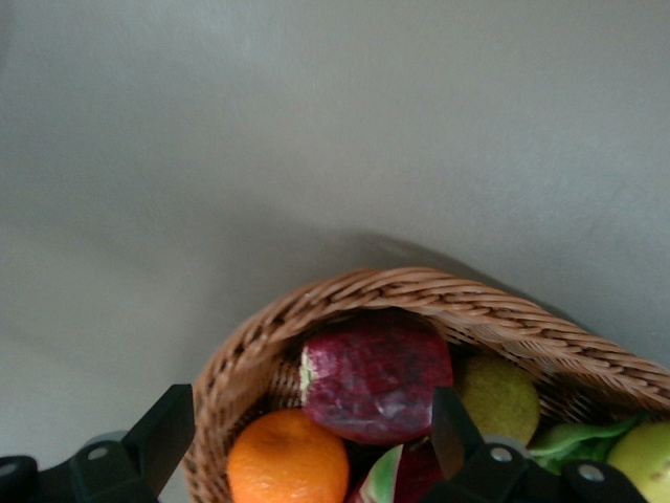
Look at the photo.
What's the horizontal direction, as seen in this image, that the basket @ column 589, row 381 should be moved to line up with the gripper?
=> left
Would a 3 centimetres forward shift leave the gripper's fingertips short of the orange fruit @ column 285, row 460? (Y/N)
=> Y
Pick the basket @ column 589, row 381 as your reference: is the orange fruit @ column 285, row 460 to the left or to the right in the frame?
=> left
